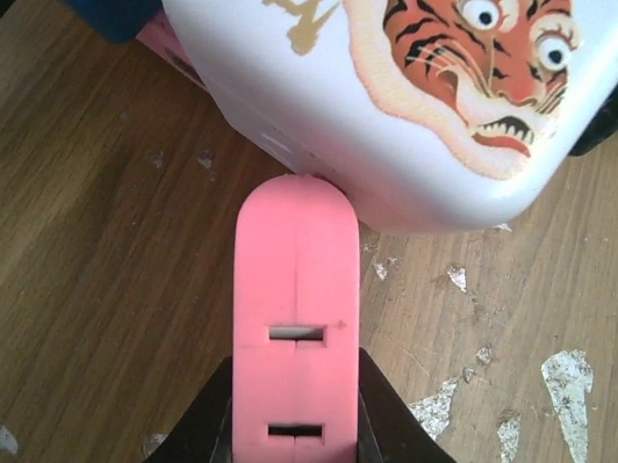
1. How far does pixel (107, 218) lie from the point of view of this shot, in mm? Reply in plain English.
The estimated depth of pixel (107, 218) from the camera is 130 millimetres.
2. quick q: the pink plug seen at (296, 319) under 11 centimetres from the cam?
Yes.
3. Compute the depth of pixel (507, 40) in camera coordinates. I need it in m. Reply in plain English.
Seen from the camera, pixel (507, 40) lies at a depth of 0.055 metres.
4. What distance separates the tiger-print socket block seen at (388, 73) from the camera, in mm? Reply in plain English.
Looking through the camera, the tiger-print socket block seen at (388, 73) is about 53 millimetres away.
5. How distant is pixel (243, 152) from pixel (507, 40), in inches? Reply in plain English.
Pixel (243, 152) lies at a distance from pixel (507, 40) of about 3.9 inches.
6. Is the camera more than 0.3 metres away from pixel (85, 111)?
No.
